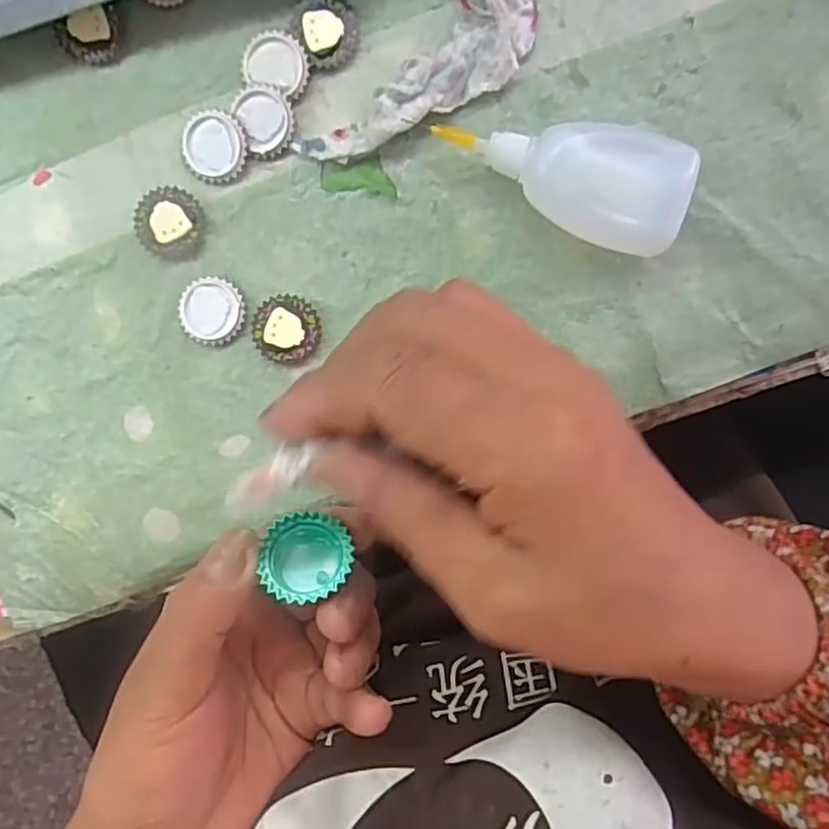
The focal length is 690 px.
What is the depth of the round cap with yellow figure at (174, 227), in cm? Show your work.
Opposite edges: (172, 185), (172, 260)
True span ≈ 3.1 cm
Apparent span = 260 − 185 = 75 px
Distance from the camera = focal length × true span / apparent span = 690 × 3.1 / 75 = 28.5 cm
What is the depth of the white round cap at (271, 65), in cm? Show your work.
Opposite edges: (289, 34), (289, 100)
True span ≈ 2.7 cm
Apparent span = 100 − 34 = 66 px
Distance from the camera = focal length × true span / apparent span = 690 × 2.7 / 66 = 28.2 cm
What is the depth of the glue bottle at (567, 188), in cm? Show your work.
Opposite edges: (431, 126), (687, 212)
True span ≈ 10.7 cm
Apparent span = √((687 − 431)² + (212 − 126)²) = 270 px
Distance from the camera = focal length × true span / apparent span = 690 × 10.7 / 270 = 27.3 cm
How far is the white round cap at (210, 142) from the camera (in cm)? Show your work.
Opposite edges: (215, 109), (215, 184)
True span ≈ 3.1 cm
Apparent span = 184 − 109 = 75 px
Distance from the camera = focal length × true span / apparent span = 690 × 3.1 / 75 = 28.5 cm
